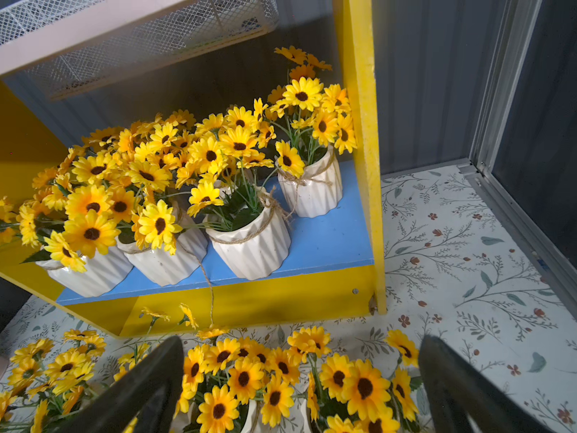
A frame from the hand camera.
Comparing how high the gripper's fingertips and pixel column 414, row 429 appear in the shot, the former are higher.
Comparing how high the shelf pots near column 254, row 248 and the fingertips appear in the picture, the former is higher.
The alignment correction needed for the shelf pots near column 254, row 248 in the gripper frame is 6.1 centimetres to the left and 7.2 centimetres down.
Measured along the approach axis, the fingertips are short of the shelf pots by 17.1 centimetres.
